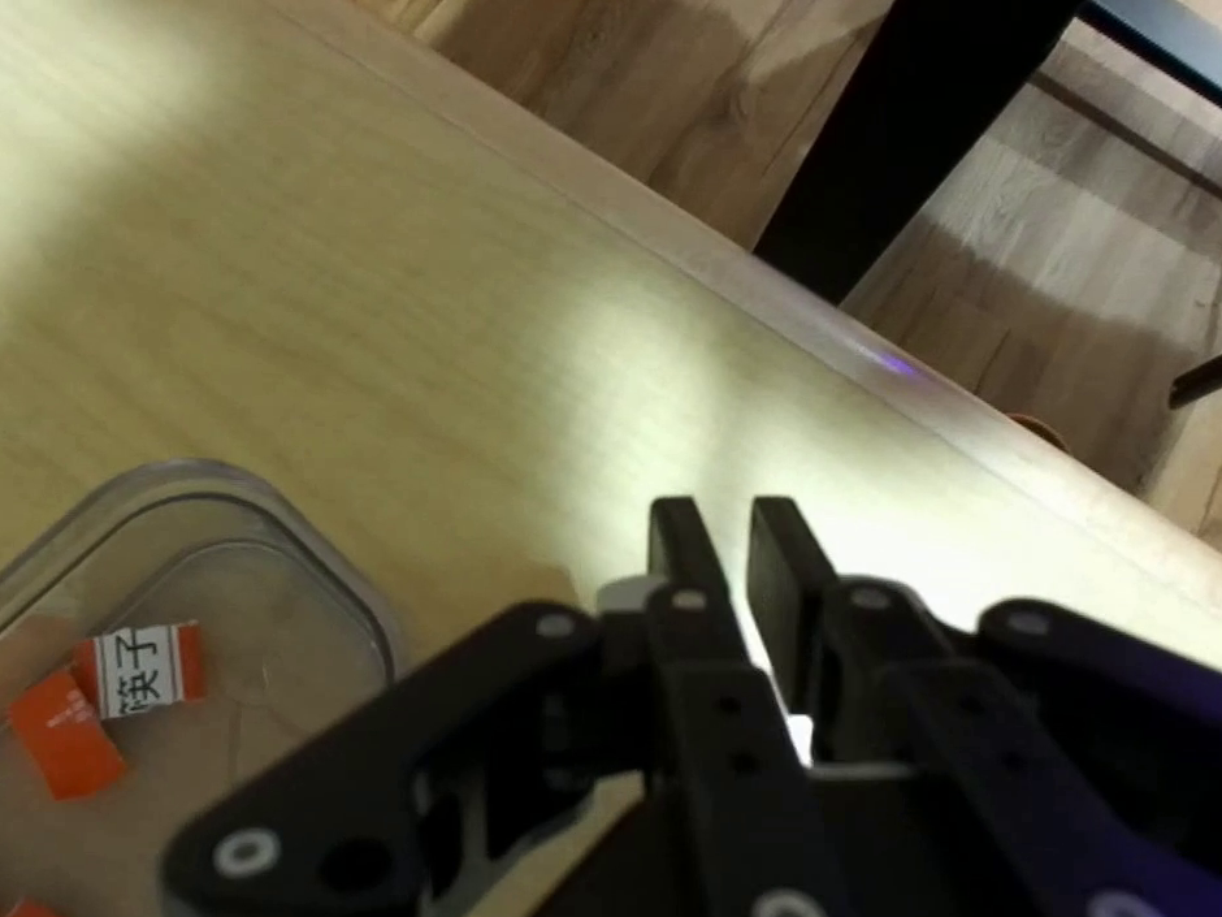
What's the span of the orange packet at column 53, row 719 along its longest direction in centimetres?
2.9 cm.
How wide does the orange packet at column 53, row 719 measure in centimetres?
1.7 cm.
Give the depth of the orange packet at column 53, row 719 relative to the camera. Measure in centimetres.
22.2 cm.
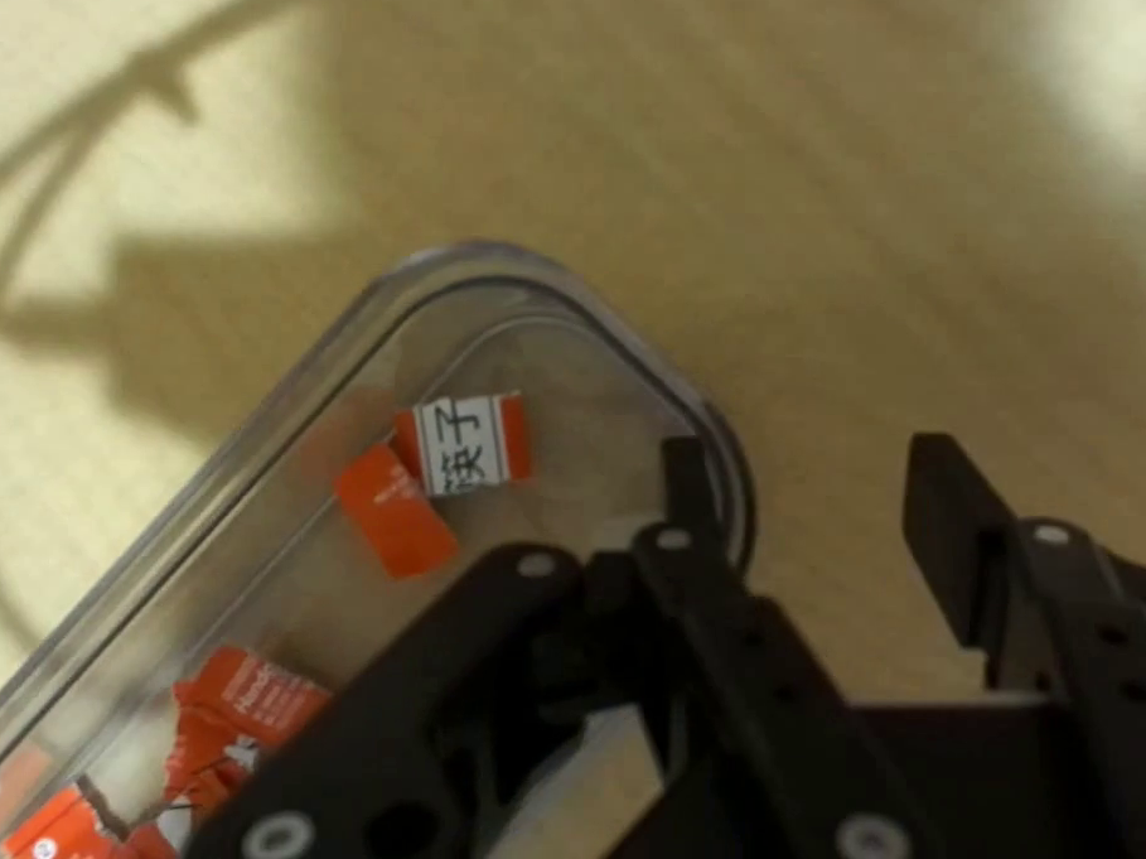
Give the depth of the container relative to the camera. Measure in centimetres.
21.0 cm.
